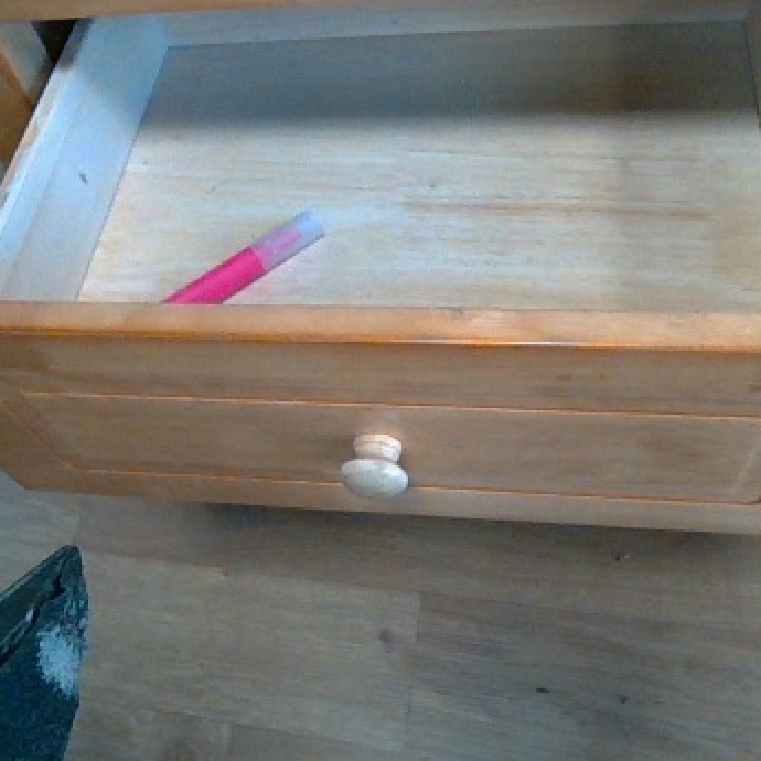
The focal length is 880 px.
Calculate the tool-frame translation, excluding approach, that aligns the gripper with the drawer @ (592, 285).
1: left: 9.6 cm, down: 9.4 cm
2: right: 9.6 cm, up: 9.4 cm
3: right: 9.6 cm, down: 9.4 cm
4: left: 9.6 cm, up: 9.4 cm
3

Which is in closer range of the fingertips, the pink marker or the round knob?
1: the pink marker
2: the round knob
2

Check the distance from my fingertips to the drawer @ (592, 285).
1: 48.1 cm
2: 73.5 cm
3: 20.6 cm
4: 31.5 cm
4

